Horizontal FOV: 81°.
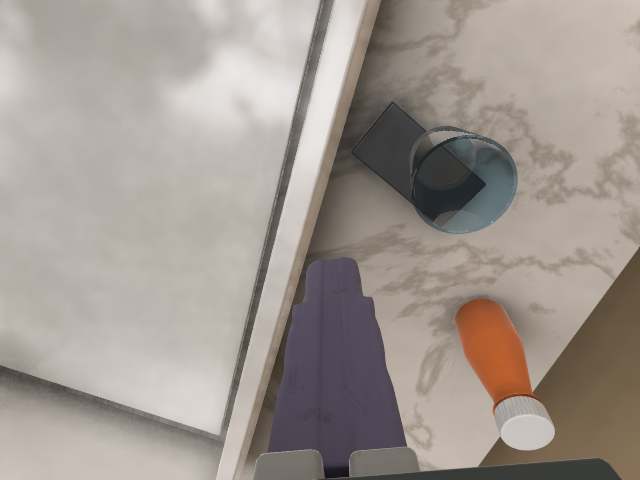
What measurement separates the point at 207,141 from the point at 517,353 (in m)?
0.306

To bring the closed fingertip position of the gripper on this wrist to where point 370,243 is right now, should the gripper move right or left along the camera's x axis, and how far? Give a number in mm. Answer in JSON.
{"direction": "right", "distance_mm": 41}

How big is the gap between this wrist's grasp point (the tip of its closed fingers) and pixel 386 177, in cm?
16.1

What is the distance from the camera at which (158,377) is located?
0.447 metres

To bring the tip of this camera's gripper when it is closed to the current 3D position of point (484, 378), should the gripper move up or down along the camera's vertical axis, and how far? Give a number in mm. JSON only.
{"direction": "down", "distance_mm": 92}

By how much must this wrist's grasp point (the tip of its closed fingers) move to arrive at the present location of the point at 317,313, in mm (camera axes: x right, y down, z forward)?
(-7, 8, -46)

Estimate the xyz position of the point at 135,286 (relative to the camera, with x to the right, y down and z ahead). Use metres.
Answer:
(-0.194, 0.049, 0.396)

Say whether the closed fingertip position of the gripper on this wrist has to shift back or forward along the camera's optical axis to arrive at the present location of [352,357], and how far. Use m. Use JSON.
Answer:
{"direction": "back", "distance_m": 0.069}

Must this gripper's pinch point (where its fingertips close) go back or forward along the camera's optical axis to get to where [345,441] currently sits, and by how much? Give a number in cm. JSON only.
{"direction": "back", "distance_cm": 9.2}

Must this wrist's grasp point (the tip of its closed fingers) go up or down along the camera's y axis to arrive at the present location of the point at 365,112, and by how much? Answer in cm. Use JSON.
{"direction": "up", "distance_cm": 12.0}

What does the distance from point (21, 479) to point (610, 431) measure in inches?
25.67

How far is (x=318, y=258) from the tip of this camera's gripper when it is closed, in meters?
0.198

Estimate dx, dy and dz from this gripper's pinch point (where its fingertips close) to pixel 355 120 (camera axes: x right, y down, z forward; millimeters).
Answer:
(23, -114, 141)

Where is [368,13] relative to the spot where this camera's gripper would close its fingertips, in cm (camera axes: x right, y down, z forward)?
(1.8, -12.8, 1.8)

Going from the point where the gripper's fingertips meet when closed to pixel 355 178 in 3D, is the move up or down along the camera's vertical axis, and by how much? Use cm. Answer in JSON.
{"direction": "up", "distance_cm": 7.0}

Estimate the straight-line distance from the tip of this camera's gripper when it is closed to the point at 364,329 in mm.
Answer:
59

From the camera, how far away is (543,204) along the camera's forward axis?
315 mm

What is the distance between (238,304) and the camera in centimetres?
38.6

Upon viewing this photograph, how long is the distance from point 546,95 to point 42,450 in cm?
61.8

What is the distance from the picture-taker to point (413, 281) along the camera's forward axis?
36.1 cm
